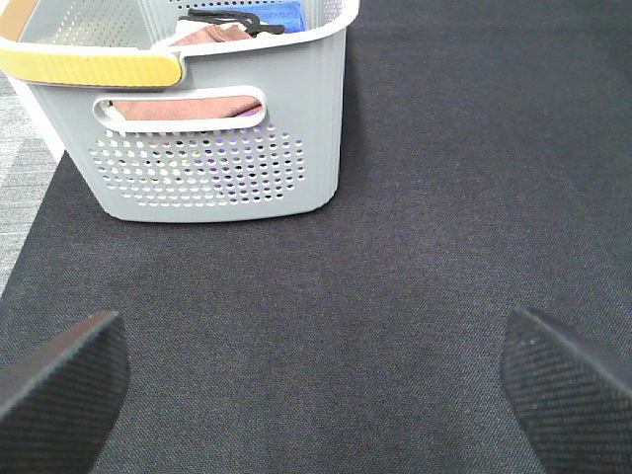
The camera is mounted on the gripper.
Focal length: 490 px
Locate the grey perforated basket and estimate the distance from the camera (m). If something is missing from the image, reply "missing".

column 217, row 148, 0.361m

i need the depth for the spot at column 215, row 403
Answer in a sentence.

The spot at column 215, row 403 sits about 0.341m away.

